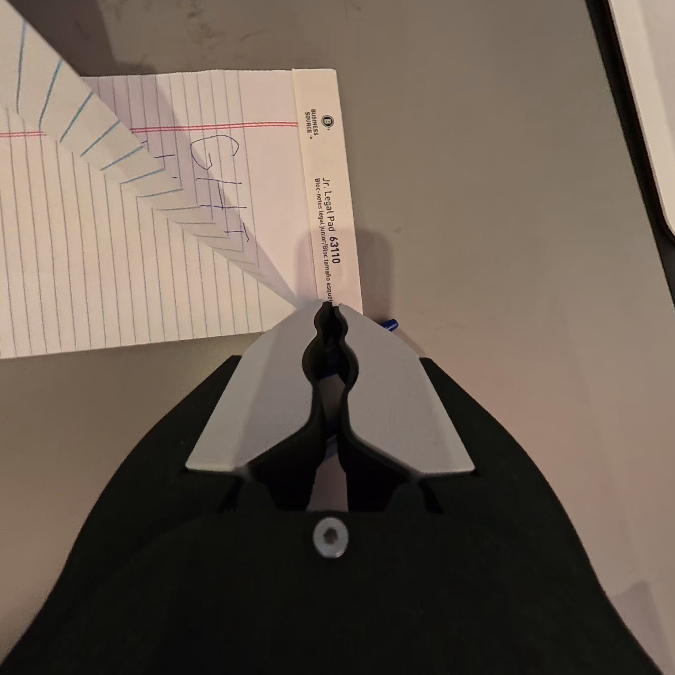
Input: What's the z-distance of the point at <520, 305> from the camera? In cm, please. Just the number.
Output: 16.1
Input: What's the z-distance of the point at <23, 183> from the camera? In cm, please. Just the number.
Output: 13.3
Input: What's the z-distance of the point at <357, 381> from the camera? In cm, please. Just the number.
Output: 8.5
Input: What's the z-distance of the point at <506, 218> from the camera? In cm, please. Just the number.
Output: 16.0
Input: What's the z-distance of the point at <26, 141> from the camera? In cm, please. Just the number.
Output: 13.3
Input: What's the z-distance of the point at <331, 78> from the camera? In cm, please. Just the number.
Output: 14.9
